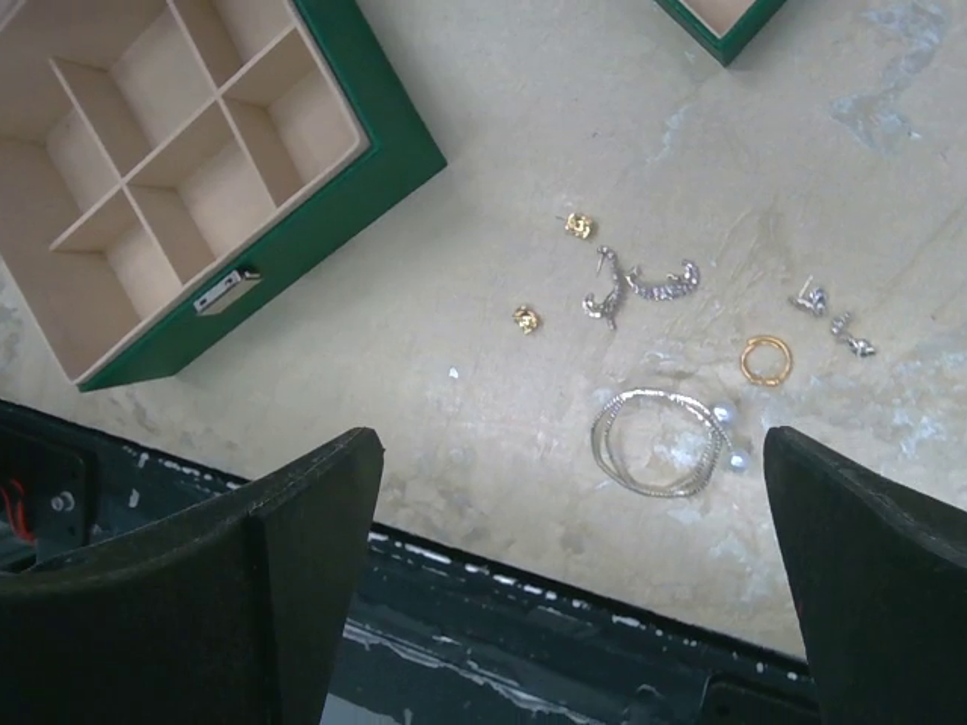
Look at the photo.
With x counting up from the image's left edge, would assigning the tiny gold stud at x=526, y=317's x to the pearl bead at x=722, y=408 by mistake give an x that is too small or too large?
too small
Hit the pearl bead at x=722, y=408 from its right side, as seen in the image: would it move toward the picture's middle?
yes
